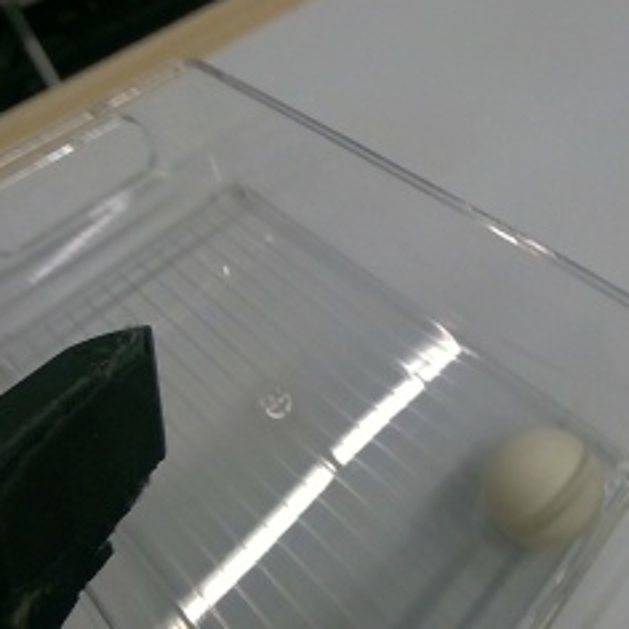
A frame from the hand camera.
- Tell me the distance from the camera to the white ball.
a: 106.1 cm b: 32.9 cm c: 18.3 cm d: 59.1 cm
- c
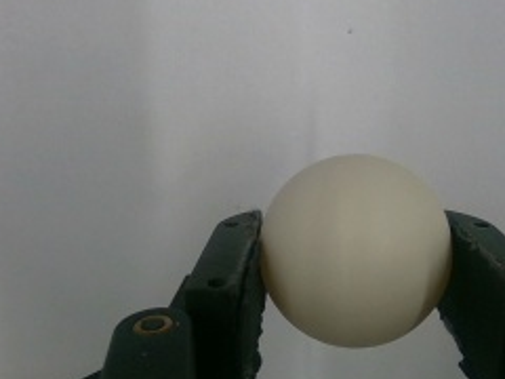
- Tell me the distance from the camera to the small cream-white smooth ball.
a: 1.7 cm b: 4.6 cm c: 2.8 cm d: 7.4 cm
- d
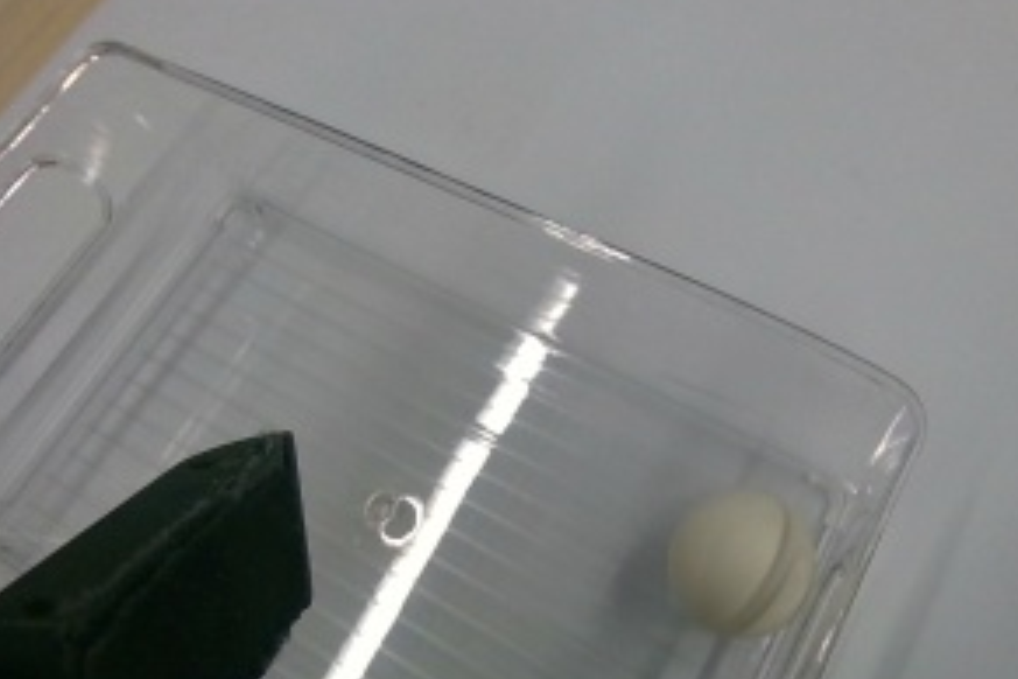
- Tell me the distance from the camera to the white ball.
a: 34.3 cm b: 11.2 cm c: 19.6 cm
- c
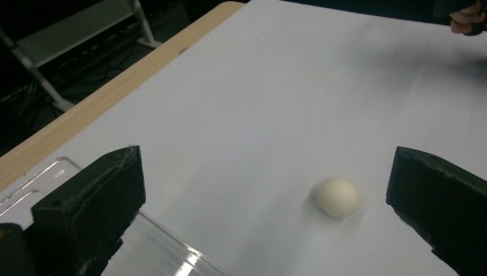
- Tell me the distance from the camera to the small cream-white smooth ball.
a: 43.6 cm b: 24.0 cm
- b
